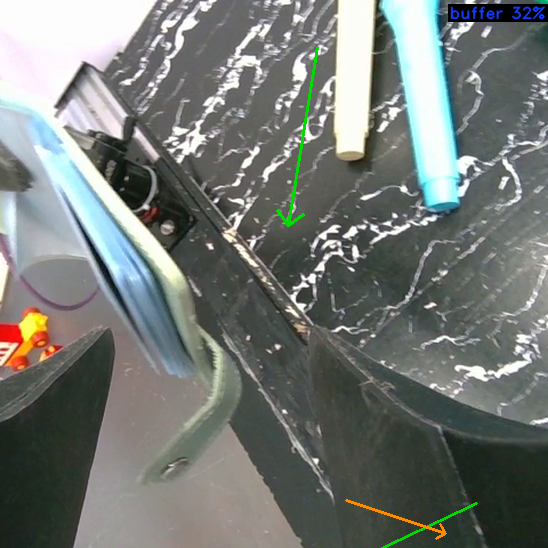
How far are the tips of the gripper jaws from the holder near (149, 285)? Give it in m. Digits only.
0.035
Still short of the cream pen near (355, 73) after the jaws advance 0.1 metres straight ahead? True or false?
True.
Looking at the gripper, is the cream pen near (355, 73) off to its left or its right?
right
